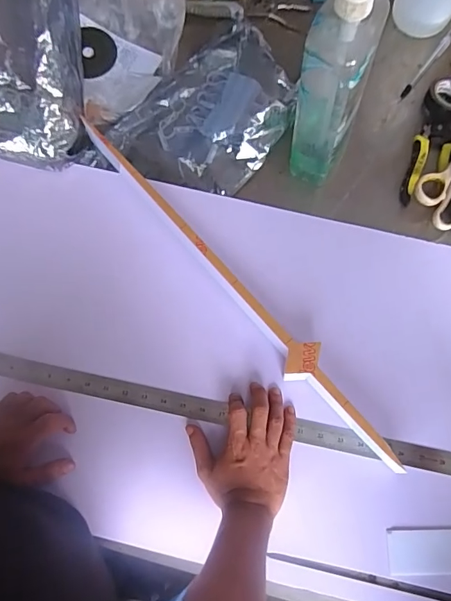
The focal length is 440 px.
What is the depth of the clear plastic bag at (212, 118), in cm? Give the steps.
Opposite edges: (135, 168), (271, 50)
True size ≈ 24.6 cm
Size in pixels = sqrt((271 - 135)^2 + (168 - 50)^2) = 180 px
Distance from the camera = focal length * true size / size in pixels = 440 * 24.6 / 180 = 60.1 cm
